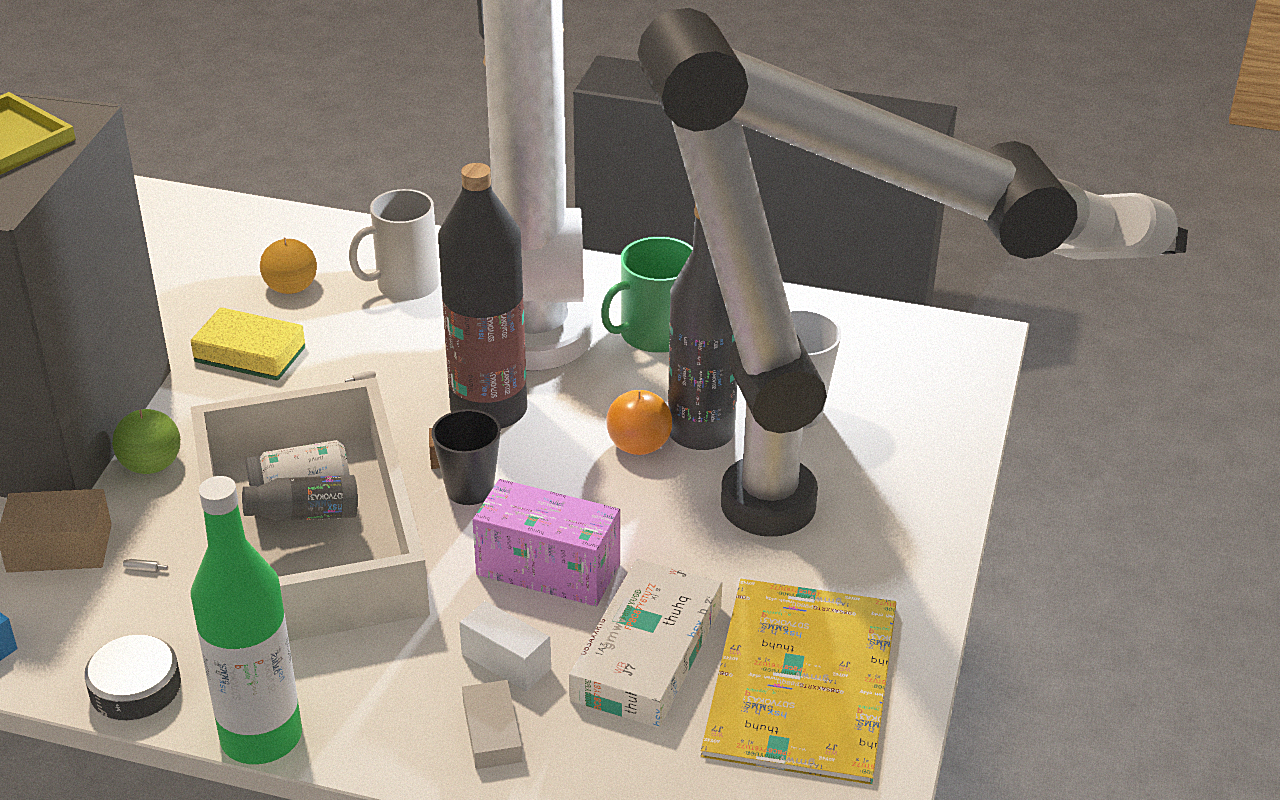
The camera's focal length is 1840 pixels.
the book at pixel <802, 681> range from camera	5.7 ft.
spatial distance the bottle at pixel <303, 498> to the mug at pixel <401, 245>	1.5 ft.
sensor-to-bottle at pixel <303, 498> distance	6.1 ft.
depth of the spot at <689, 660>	5.8 ft.
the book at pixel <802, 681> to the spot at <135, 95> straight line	10.0 ft.
